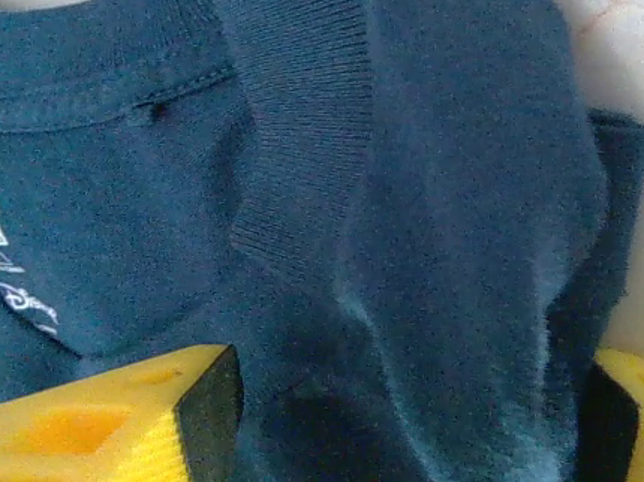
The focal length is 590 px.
[INFO] gripper-frame in-plane TCP move to the t-shirt at (x=432, y=256): Right: 0.1 inches, up: 1.3 inches.
